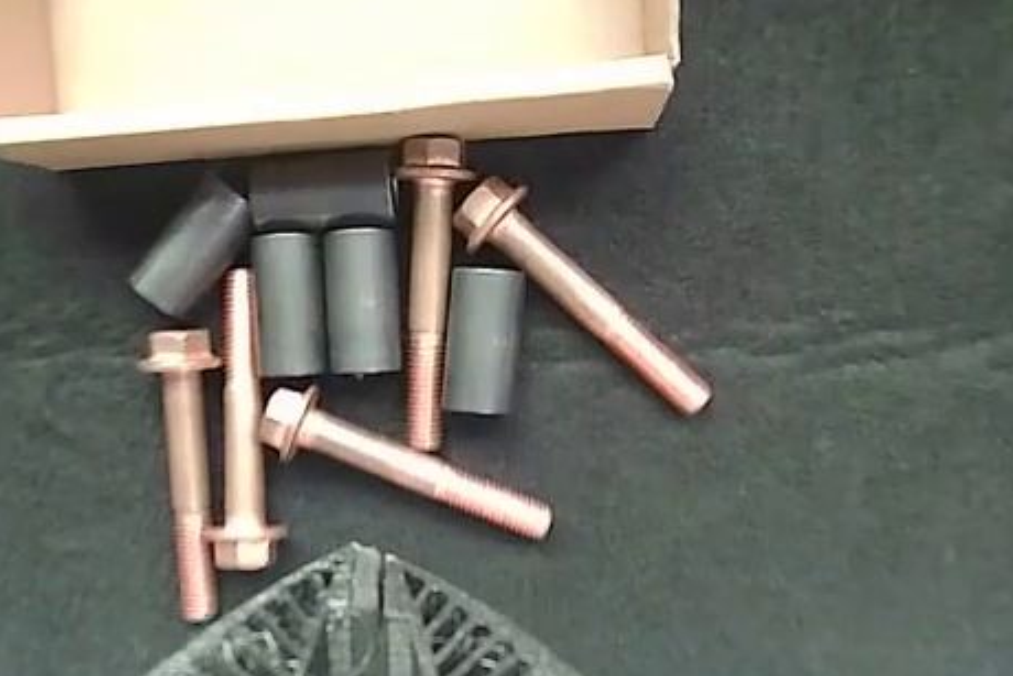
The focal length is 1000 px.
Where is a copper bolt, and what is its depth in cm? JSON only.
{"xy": [487, 216], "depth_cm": 23.6}
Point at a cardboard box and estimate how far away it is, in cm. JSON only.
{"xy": [100, 36], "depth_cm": 25.7}
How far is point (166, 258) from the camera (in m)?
0.243
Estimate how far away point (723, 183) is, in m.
0.241
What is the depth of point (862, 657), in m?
0.244
